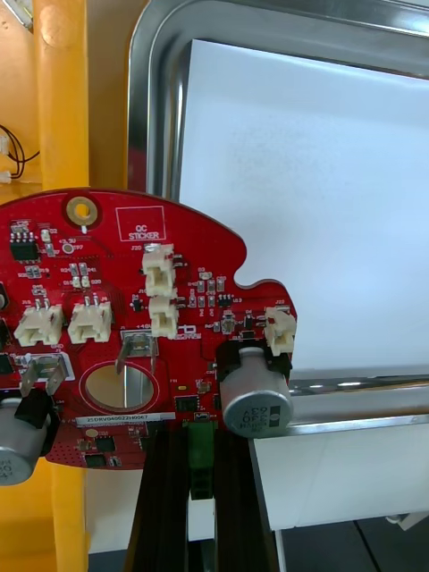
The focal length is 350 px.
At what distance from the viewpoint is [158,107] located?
0.169m

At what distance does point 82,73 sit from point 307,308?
0.641 feet

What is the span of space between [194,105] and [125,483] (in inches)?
11.19

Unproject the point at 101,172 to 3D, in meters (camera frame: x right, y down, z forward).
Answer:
(-0.057, -0.057, 0.190)

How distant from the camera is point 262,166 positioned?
203 millimetres

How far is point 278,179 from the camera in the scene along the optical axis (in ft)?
0.681

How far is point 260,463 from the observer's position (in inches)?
12.03

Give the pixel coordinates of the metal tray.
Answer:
(154,107)

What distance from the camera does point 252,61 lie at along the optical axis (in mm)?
180

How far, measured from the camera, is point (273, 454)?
0.998 feet

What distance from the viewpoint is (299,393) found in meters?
0.269

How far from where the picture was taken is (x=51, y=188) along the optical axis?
12.6cm

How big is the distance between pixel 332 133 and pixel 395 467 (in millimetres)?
330

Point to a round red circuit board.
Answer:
[133, 304]

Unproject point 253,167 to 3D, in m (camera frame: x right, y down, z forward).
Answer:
(0.027, -0.063, 0.202)

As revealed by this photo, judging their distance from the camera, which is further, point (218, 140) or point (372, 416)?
point (372, 416)

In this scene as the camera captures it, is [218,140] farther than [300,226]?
No

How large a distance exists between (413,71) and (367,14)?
6.0 centimetres

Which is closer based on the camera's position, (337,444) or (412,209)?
(412,209)
